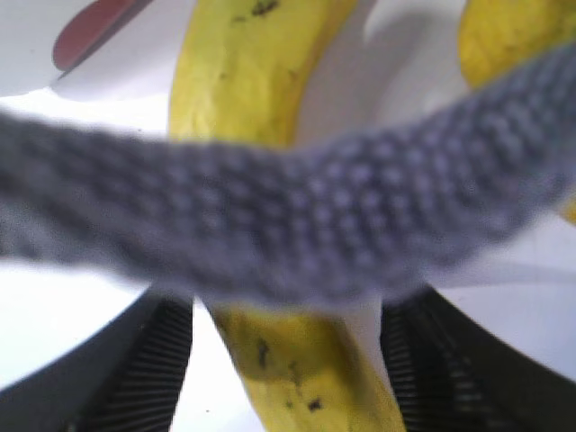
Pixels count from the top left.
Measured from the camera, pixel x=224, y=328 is 10.2cm away.
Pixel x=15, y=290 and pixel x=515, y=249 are 20.0cm apart.
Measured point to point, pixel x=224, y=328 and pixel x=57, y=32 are 9.3cm apart.
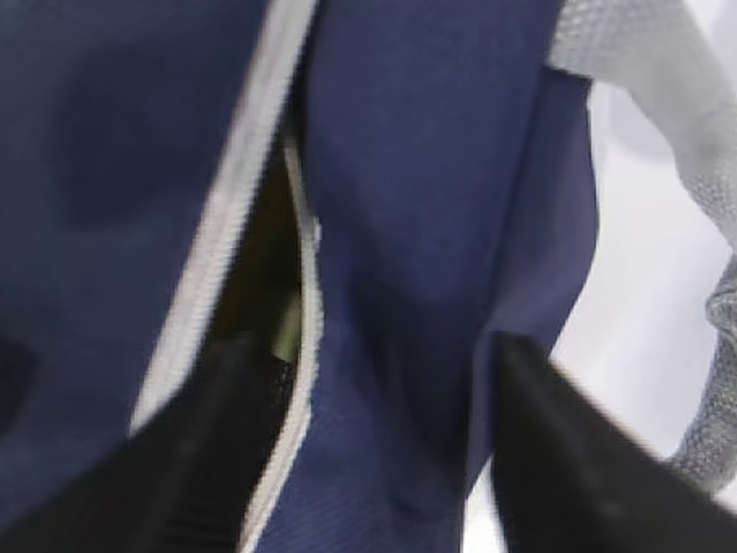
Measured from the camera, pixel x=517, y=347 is 11.3cm away.
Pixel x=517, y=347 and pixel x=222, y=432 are 4.2cm apart.
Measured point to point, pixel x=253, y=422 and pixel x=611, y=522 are 5.7cm apart.
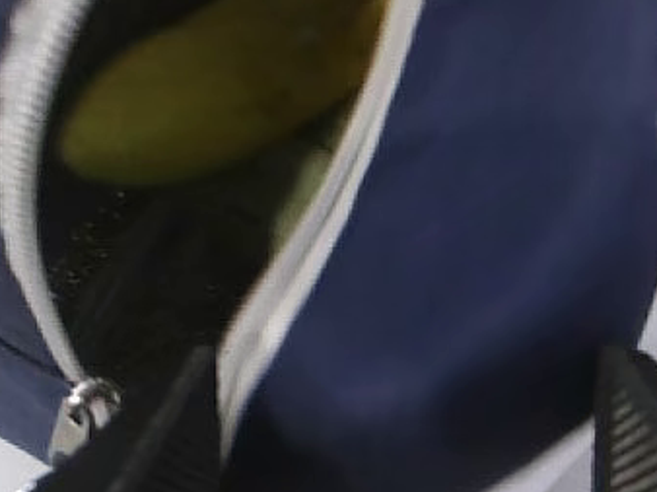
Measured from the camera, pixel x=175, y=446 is 10.2cm away.
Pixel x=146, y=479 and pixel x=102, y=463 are 0.4cm apart.
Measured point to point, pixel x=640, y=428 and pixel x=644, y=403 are 0.3cm apart.
